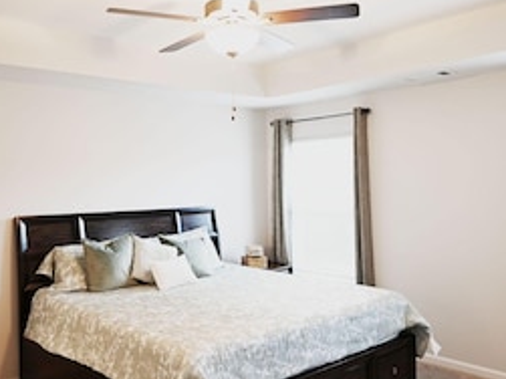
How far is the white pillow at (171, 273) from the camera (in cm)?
398.3
